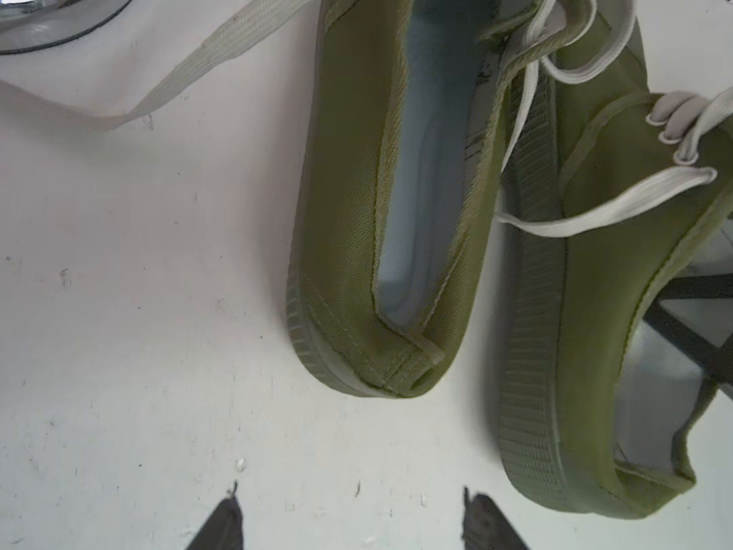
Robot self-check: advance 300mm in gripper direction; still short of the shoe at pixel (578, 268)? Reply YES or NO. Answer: NO.
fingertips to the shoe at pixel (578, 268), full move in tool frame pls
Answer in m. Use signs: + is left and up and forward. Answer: (-0.127, -0.023, 0.127)
